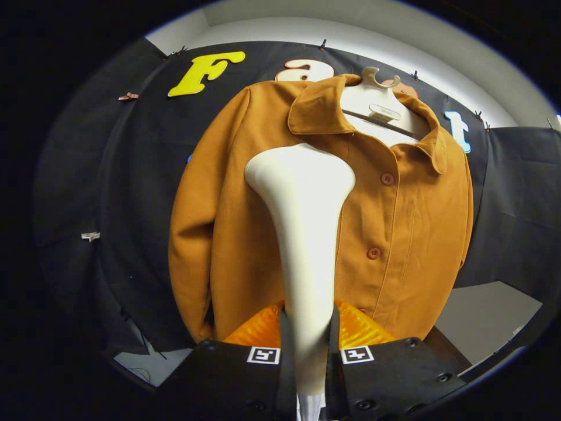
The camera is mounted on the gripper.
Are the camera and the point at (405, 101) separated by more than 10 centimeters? Yep.
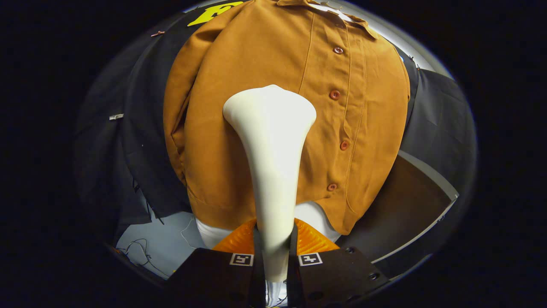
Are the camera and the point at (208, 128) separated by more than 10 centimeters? Yep.
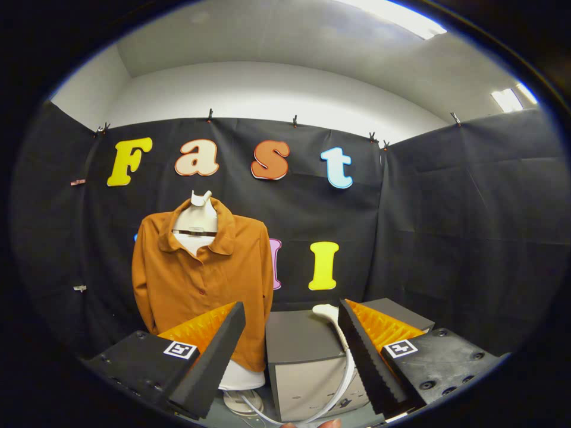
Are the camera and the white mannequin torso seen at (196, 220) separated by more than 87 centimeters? Nope.
